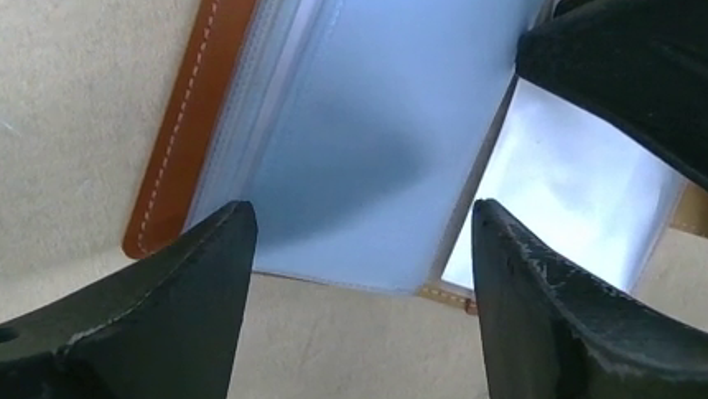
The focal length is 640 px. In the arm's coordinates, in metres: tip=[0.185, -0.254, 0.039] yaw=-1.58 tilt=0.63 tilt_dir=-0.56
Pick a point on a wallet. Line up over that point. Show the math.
Wallet: pixel (346, 99)
Going straight down, the gripper lands at: (344, 191)
Offset right in the picture ~ 0.001 m
Offset up in the picture ~ 0.025 m
Picture right, in the arm's axes = (cos(yaw), sin(yaw)) = (cos(-1.58), sin(-1.58)) = (-0.009, -1.000)
Picture up, in the arm's axes = (-sin(yaw), cos(yaw)) = (1.000, -0.009)
Move = offset right * picture right + offset up * picture up = 0.001 * (-0.009, -1.000) + 0.025 * (1.000, -0.009) = (0.025, -0.001) m
Goal = tip + move = (0.185, -0.254) + (0.025, -0.001) = (0.210, -0.255) m
Distance to move = sqrt(0.025**2 + (-0.001)**2) = 0.025 m
Lined up before the move (within 0.02 m)? 0.025 >= 0.02, so no
